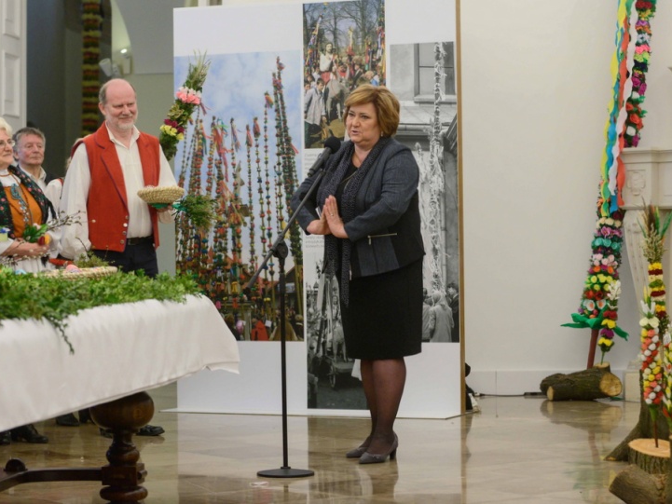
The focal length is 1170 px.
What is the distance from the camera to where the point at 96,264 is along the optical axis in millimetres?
4458

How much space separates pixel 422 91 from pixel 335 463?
2.42 m

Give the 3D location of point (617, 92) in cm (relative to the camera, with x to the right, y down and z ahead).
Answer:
(181, -103, 757)

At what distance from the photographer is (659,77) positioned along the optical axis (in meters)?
7.81

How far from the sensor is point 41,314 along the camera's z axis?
282 centimetres

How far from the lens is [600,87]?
25.9 ft

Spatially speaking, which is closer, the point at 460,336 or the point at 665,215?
the point at 460,336

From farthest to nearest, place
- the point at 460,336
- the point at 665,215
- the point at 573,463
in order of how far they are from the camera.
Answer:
the point at 665,215 → the point at 460,336 → the point at 573,463

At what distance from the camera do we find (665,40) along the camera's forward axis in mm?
7807

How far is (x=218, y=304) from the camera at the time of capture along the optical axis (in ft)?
22.2

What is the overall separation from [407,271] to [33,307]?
2.54 m

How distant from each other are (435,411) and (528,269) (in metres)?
1.88

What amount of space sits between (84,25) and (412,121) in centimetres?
610

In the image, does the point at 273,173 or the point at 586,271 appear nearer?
the point at 273,173

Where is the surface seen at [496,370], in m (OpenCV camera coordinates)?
(1.10, 0.81, 8.03)

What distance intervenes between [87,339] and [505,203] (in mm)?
5374

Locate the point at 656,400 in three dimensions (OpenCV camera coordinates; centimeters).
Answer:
(108, 50, 396)

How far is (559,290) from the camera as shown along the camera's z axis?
8.00 meters

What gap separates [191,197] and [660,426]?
8.04ft

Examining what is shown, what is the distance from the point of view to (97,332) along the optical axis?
3074 millimetres

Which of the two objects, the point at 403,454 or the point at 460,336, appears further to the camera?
the point at 460,336

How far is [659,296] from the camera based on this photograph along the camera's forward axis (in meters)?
3.99

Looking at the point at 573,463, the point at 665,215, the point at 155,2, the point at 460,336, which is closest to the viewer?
the point at 573,463
